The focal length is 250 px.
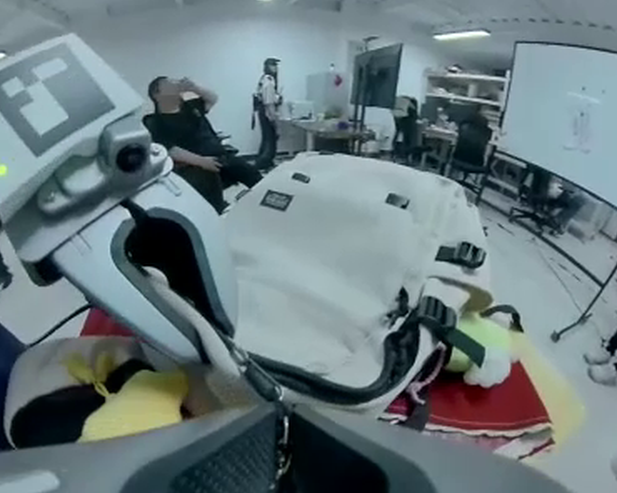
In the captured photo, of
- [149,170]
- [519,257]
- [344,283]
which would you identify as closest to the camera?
[149,170]

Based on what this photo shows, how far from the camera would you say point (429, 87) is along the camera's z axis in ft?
15.337

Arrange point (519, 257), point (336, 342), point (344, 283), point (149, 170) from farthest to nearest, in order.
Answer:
point (519, 257) > point (344, 283) > point (336, 342) > point (149, 170)

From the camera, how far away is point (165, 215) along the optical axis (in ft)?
0.457

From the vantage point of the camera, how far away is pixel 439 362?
0.224 metres

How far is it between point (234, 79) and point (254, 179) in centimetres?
288.1

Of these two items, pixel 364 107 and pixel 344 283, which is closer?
pixel 344 283

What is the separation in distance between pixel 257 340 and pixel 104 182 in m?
0.174

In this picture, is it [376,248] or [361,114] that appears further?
[361,114]

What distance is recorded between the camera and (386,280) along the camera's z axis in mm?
249

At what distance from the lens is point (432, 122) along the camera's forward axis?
4494 millimetres

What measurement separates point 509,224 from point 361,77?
2.536m

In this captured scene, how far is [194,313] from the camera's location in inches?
5.07

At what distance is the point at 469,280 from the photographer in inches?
10.17

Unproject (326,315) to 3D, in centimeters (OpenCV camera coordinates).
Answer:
(1.7, 6.5, 22.9)

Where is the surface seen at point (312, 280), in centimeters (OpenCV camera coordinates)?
(0.5, 3.6, 26.1)

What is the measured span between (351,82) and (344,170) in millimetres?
4613

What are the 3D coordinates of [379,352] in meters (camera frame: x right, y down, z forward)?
(0.063, 0.090, 0.201)

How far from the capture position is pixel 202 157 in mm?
1853

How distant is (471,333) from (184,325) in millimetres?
295

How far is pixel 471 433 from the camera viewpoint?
0.573 feet

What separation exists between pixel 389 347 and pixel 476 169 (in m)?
4.015
